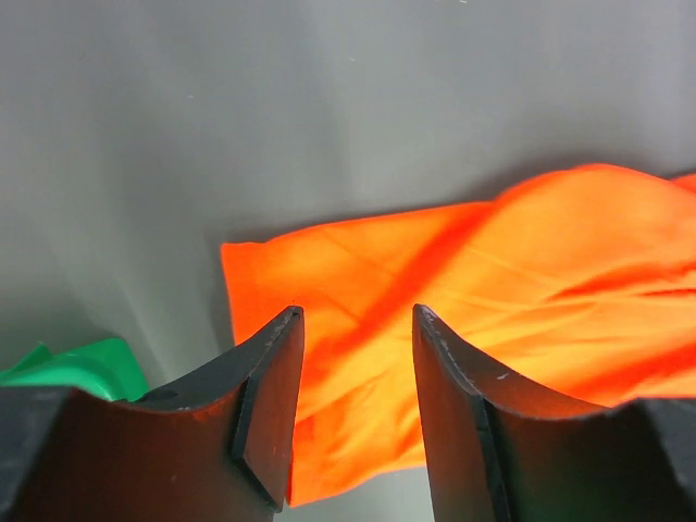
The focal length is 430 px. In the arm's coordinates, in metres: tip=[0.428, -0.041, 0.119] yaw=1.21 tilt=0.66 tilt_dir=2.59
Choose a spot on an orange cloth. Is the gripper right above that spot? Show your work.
Orange cloth: at (563, 276)
Spot straight below the gripper: (334, 259)
Offset right in the picture ≈ 0.134 m
Offset up in the picture ≈ -0.013 m
Picture right, in the arm's axes = (cos(yaw), sin(yaw)) = (cos(1.21), sin(1.21)) = (0.353, 0.936)
Picture up, in the arm's axes = (-sin(yaw), cos(yaw)) = (-0.936, 0.353)
Move = offset right · picture right + offset up · picture up = 0.134 · (0.353, 0.936) + (-0.013) · (-0.936, 0.353) = (0.059, 0.121) m
Target = tip + move = (0.428, -0.041) + (0.059, 0.121) = (0.487, 0.080) m
Length of the move = √(0.059² + 0.121²) = 0.135 m
Lined up (within 0.02 m)? 0.135 ≥ 0.02, so no
